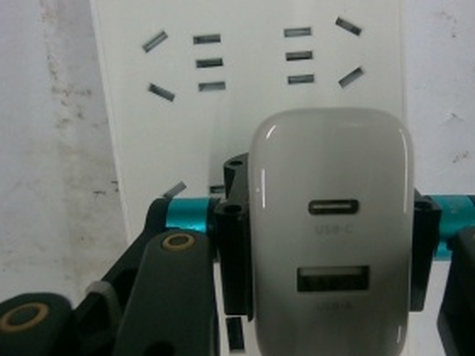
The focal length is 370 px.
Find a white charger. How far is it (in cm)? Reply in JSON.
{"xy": [331, 155], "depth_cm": 5.6}
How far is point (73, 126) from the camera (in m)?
0.133
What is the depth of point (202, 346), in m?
0.045
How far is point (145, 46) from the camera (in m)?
0.102
